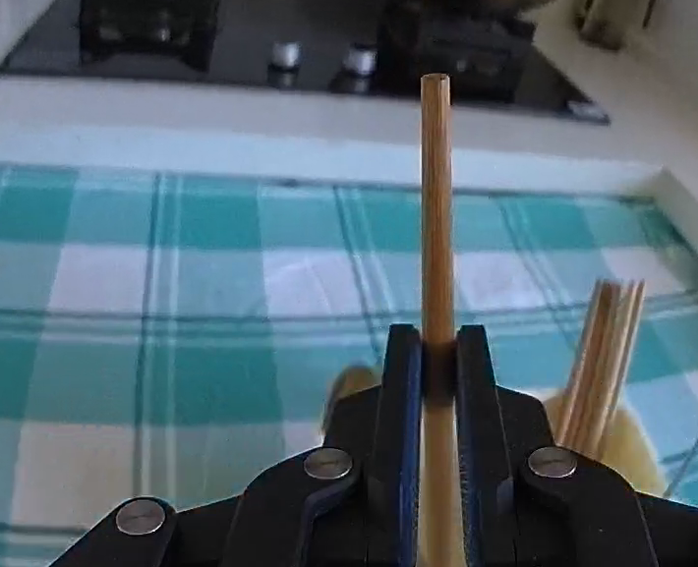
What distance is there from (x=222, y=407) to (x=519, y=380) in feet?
0.733

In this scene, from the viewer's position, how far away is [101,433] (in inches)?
14.29

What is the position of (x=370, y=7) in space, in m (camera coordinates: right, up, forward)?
(0.026, 0.435, 0.891)

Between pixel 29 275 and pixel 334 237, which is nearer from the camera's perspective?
pixel 29 275

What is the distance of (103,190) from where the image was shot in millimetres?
527

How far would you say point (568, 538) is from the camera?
7.1 cm

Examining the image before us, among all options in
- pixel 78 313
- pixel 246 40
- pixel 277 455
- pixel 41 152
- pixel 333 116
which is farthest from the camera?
pixel 246 40

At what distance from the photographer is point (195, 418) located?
388mm

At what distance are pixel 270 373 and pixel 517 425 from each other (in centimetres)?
34.3

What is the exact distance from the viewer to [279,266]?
0.508 m

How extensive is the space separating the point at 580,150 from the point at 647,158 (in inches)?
3.93

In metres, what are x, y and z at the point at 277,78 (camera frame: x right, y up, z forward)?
(-0.082, 0.222, 0.637)

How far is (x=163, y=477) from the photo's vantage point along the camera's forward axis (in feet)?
1.155

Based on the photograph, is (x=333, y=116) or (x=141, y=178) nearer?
(x=141, y=178)

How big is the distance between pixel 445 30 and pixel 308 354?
0.518 m

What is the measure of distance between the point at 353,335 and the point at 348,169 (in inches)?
7.76

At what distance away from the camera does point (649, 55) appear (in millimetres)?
954

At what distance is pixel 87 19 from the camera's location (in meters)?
0.649

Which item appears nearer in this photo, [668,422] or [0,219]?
[668,422]

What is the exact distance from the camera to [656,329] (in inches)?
20.56

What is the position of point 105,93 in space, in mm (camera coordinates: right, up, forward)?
(-252, 181, 560)

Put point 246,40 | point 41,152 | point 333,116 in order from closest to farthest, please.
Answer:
point 41,152, point 333,116, point 246,40

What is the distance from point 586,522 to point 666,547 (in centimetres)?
1.3
